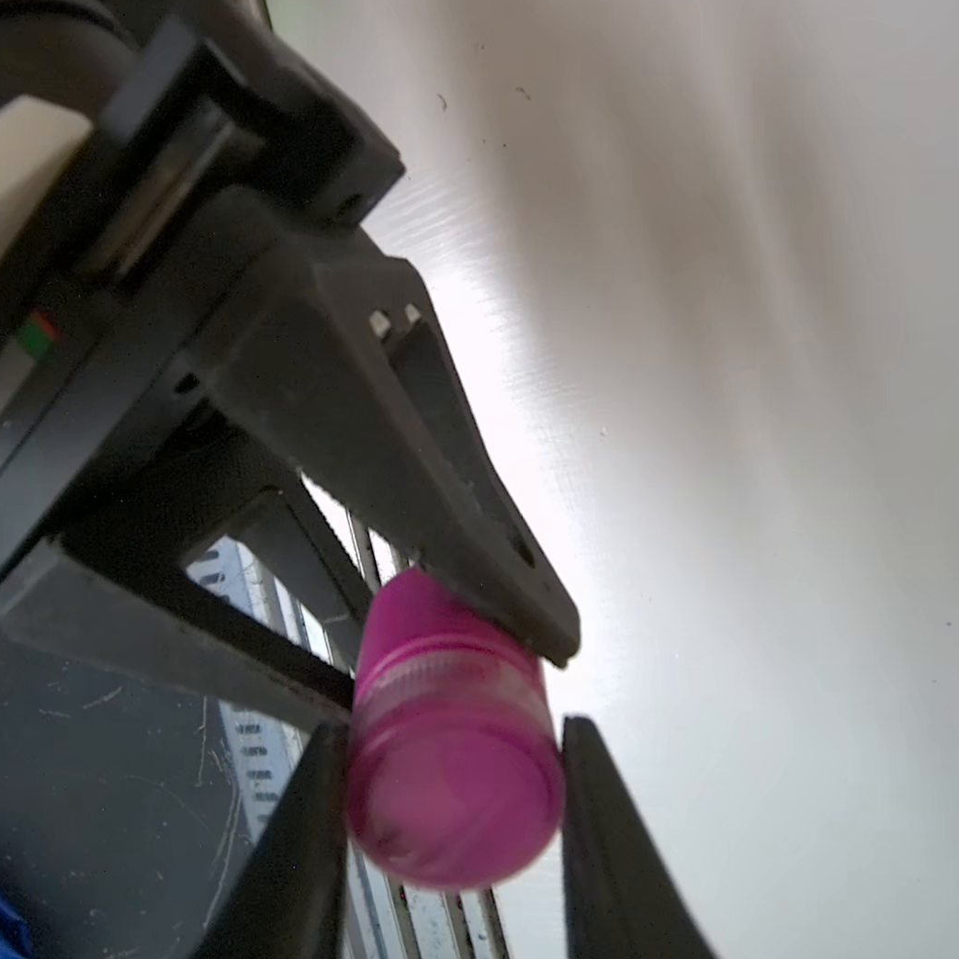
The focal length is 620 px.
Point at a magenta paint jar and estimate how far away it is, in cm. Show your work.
Position in the image: (456, 769)
Edge pixels: (351, 725), (554, 736)
Span in pixels = √((554 - 351)² + (736 - 725)²) = 203 px
True span ≈ 2.9 cm
Depth = focal length × true span / span in pixels = 620 × 2.9 / 203 = 8.9 cm
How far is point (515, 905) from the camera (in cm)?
27.0
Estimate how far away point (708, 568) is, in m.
0.227
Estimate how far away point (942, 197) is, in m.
0.192
